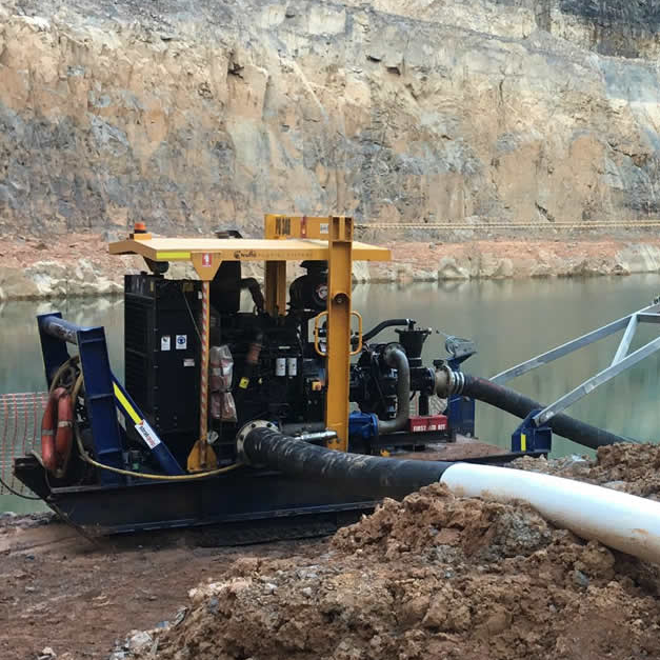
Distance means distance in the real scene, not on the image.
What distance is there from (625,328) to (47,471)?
16.2ft

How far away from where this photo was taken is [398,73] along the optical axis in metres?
43.8

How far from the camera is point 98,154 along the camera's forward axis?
1391 inches

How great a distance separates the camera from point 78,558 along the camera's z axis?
786cm

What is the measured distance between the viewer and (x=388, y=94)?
4322 centimetres

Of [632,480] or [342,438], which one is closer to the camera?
[632,480]

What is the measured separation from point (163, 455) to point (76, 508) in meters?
0.65

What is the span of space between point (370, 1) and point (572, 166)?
10.2 m

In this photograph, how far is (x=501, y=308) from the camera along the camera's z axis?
90.2ft

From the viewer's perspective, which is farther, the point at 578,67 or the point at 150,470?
the point at 578,67

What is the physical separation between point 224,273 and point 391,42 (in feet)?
122

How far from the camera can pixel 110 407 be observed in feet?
26.4

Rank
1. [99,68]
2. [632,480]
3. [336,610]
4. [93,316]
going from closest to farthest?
1. [336,610]
2. [632,480]
3. [93,316]
4. [99,68]

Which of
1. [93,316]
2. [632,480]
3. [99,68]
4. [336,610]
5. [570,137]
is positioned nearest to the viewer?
[336,610]

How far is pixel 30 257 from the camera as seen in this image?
3008 cm

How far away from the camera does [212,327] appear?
821 cm

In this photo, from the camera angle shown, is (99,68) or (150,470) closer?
(150,470)

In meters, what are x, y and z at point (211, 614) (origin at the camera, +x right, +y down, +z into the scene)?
(-0.49, 1.18, 5.06)

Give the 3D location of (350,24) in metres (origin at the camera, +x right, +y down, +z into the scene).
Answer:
(0.73, -11.08, 43.35)

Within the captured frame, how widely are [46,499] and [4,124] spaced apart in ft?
89.3

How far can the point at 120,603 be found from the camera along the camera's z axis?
22.1 feet

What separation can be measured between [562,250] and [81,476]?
3625 cm

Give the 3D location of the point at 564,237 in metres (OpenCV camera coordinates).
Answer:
(8.78, -3.47, 44.50)
